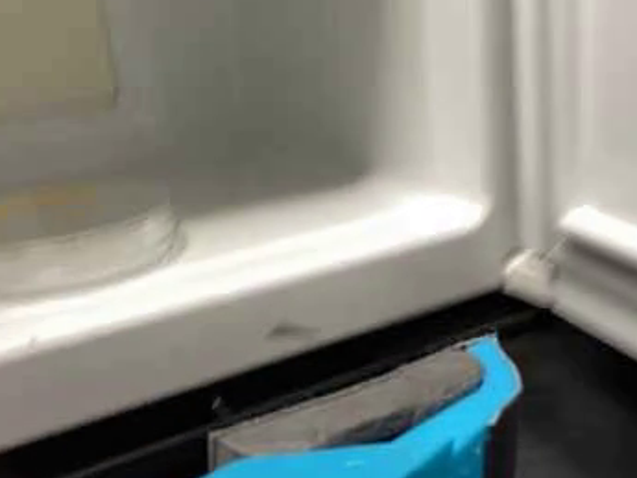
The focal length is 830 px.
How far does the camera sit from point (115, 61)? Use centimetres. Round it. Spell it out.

Fifty-eight centimetres.

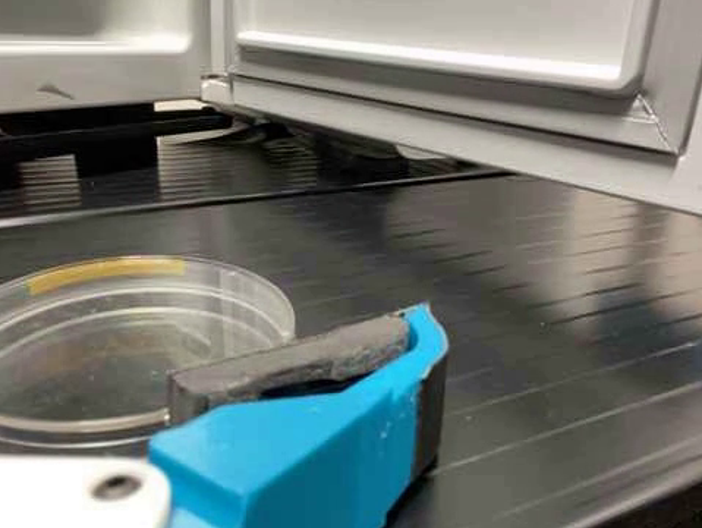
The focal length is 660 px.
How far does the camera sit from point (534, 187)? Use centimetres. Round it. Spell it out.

Forty-two centimetres.

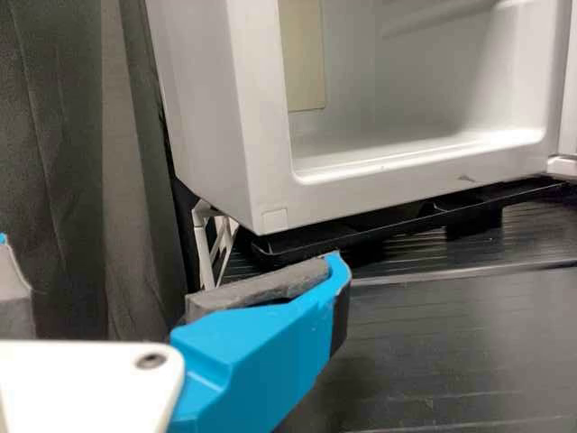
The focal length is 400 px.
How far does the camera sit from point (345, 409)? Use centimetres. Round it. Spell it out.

Eighteen centimetres.

